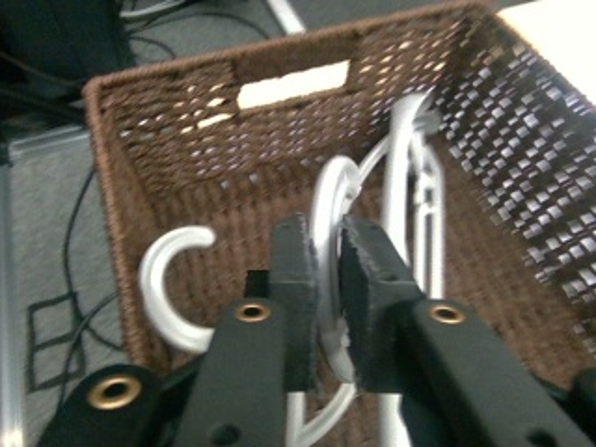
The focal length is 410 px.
**Question:** What depth does the camera see point (198, 71) at?
**Answer:** 236 mm

**Question:** Estimate the distance between the camera and point (174, 304).
**Answer:** 274 mm

**Question:** Measured from the camera, is point (470, 196) farther than point (21, 263)?
**Answer:** no

**Question:** I want to know how far point (377, 40) is from point (198, 71).
**Answer:** 119 mm

**Question:** Tell me: point (412, 233) or point (377, 40), which is nearer the camera?
**Answer:** point (377, 40)

**Question:** How far is point (520, 198) from me, looking through this camera?
**Answer:** 295 mm

**Question:** Report the point-to-point distance between point (412, 233) and point (470, 196).
**Answer:** 62 mm

